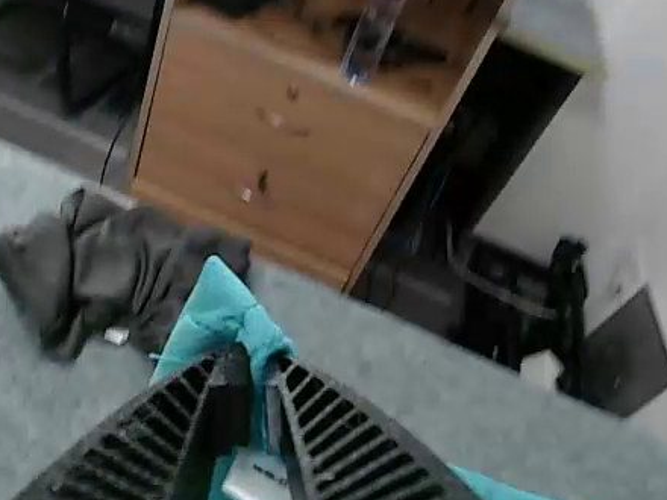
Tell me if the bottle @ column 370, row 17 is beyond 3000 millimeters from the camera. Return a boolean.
false

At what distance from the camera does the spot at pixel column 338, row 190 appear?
121 centimeters from the camera.

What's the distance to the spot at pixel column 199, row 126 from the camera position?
That's 118 centimeters.

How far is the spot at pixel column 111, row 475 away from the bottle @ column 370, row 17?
About 106 centimeters.

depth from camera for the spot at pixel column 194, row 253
Roughly 55 centimeters from the viewpoint.

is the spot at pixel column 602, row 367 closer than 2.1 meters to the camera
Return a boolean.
true

